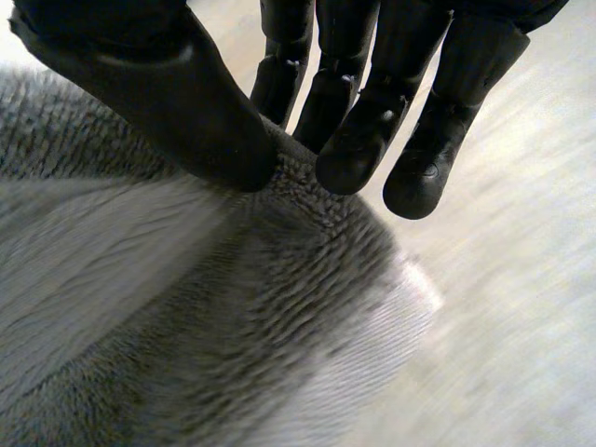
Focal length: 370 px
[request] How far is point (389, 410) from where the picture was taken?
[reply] 46 cm
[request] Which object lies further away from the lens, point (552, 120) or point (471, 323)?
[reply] point (552, 120)
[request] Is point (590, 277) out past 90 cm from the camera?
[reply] no
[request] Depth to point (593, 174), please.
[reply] 58 cm
